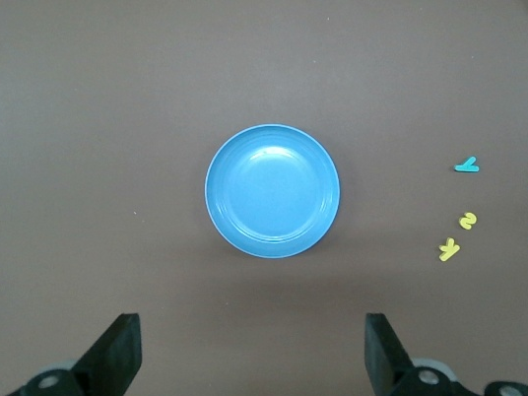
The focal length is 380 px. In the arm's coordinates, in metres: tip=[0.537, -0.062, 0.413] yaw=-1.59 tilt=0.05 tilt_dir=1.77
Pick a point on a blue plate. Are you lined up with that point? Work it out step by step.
Blue plate: pixel (271, 183)
Going straight down, the gripper lands at: (285, 191)
Offset right in the picture ≈ -0.021 m
Offset up in the picture ≈ 0.012 m
Picture right, in the arm's axes = (cos(yaw), sin(yaw)) = (cos(-1.59), sin(-1.59)) = (-0.019, -1.000)
Picture up, in the arm's axes = (-sin(yaw), cos(yaw)) = (1.000, -0.019)
Move = offset right × picture right + offset up × picture up = -0.021 × (-0.019, -1.000) + 0.012 × (1.000, -0.019) = (0.012, 0.021) m
Target = tip + move = (0.537, -0.062) + (0.012, 0.021) = (0.549, -0.041) m
Length of the move = √(0.012² + 0.021²) = 0.024 m
Lined up (within 0.02 m)? 0.024 ≥ 0.02, so no
